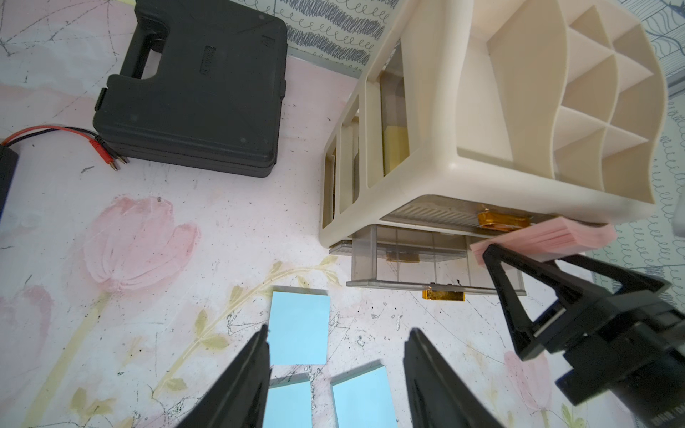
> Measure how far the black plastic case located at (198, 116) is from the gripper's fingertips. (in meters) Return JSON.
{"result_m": 0.289}
